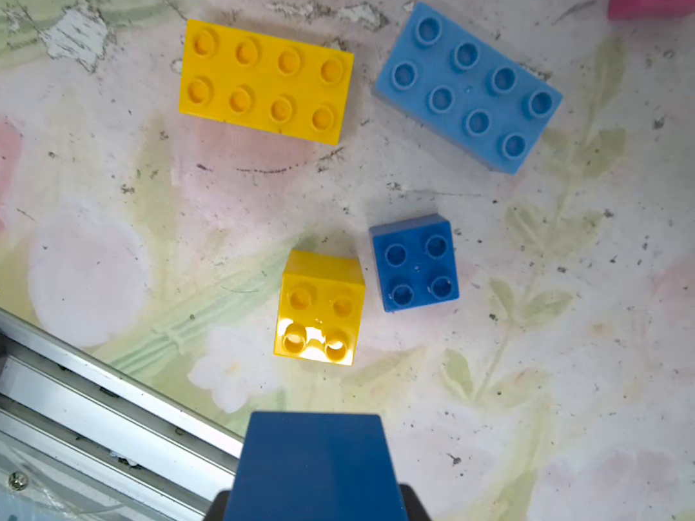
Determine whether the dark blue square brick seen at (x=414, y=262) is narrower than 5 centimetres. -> yes
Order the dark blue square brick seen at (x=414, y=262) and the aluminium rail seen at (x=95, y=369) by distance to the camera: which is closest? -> the dark blue square brick
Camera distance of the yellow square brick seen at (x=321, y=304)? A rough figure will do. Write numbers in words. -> sixteen centimetres
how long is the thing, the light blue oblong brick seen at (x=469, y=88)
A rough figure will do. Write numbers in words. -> six centimetres
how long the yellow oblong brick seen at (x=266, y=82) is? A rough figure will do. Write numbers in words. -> six centimetres
